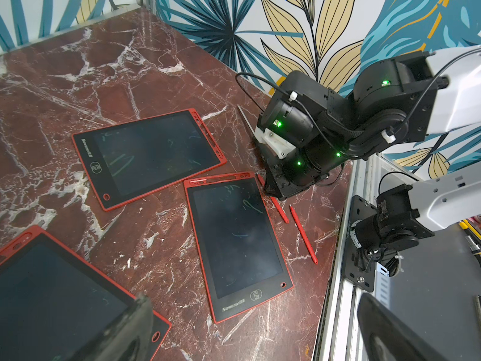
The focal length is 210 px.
> Are my finger tips less than 200 mm off from the tablet @ (141, 156)?
no
> right shift needed to reach the red stylus @ (301, 229)?
yes
> Determine the axial distance between the fingertips and the red stylus @ (301, 229). Report lengths in millimetres.
about 274 mm
